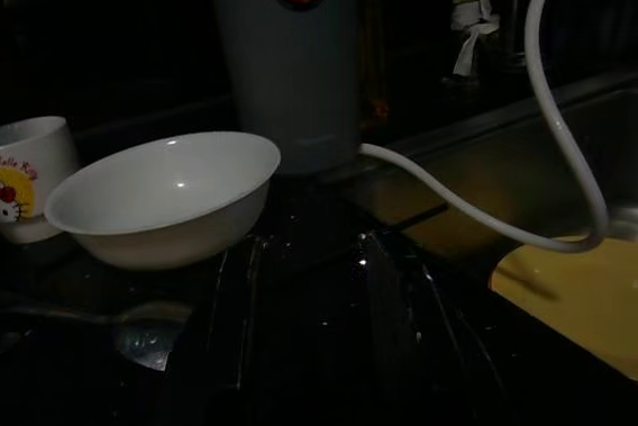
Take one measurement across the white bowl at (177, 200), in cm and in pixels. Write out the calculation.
Real size ≈ 12.3 cm
Edges: (69, 233), (275, 171)
Apparent size = √((275 - 69)² + (233 - 171)²) = 215 px
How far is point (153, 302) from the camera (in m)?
0.247
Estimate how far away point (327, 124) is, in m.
0.376
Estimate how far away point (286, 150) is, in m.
0.380
